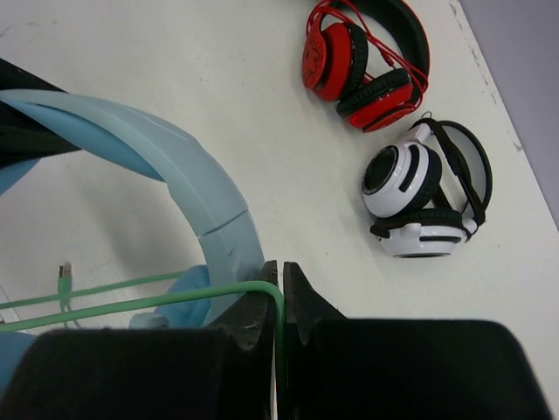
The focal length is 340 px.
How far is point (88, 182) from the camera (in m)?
0.373
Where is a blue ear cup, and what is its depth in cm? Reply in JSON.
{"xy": [183, 314], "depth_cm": 14.3}
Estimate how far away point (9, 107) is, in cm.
13.2
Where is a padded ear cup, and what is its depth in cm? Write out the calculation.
Location: (395, 79)
Endpoints: (336, 111), (406, 73)
Apparent size = √((406 - 336)² + (111 - 73)²) = 80 px
True size ≈ 8.8 cm
Depth = focal length × true size / apparent size = 340 × 8.8 / 80 = 37.4 cm
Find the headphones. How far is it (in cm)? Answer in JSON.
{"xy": [371, 102], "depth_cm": 38.2}
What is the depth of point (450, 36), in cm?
50.2
